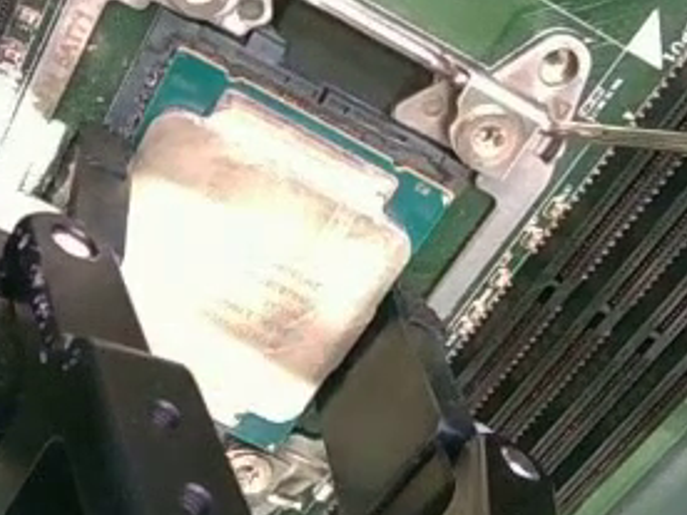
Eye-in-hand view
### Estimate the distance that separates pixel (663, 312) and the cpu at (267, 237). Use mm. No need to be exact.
69 mm

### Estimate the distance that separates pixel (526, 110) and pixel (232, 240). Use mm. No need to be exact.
45 mm

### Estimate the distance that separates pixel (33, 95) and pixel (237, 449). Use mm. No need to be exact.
68 mm

